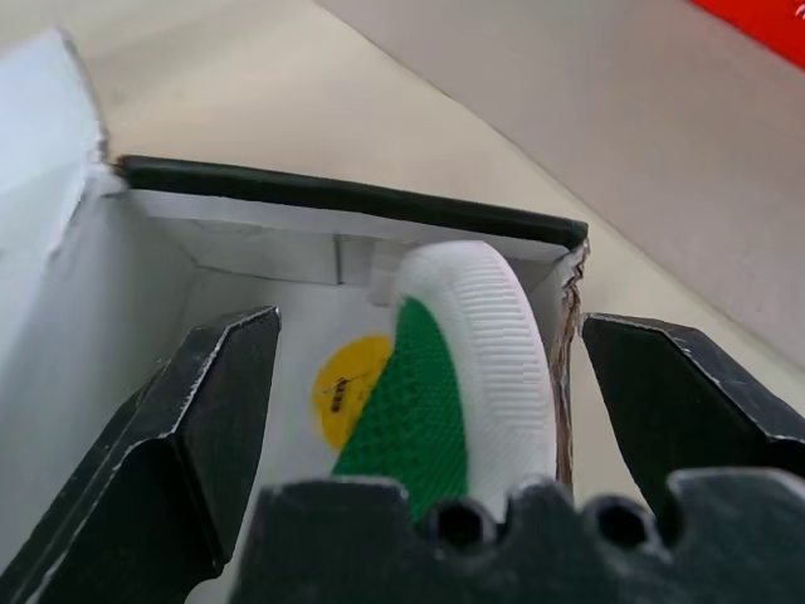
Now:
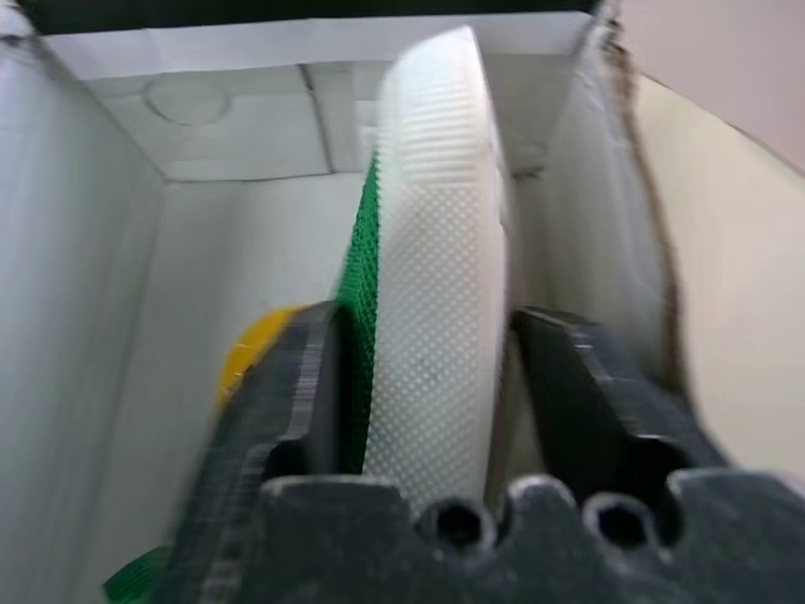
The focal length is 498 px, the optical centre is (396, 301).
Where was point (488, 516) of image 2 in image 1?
on the gripper
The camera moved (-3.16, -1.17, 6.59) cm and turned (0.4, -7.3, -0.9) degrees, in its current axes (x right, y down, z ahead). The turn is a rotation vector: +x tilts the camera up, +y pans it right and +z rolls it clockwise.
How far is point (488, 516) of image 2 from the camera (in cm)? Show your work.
In image 1: it moves with the camera, so can't triangulate
Estimated depth ≈ 6.0 cm
